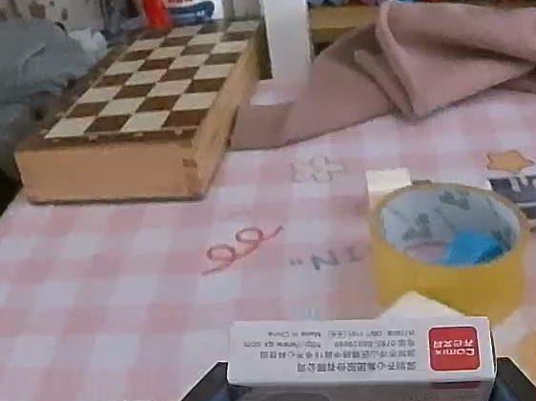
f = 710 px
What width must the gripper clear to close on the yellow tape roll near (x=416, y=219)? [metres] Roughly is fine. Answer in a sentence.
The breadth of the yellow tape roll near (x=416, y=219) is about 0.08 m.
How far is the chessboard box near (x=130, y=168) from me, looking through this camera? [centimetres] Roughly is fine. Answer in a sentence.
The depth of the chessboard box near (x=130, y=168) is 49 cm.
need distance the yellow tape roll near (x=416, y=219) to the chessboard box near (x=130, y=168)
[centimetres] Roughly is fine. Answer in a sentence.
Between the yellow tape roll near (x=416, y=219) and the chessboard box near (x=130, y=168), the distance is 21 cm.
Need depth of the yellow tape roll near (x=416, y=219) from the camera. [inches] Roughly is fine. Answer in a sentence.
Looking through the camera, the yellow tape roll near (x=416, y=219) is about 17 in away.
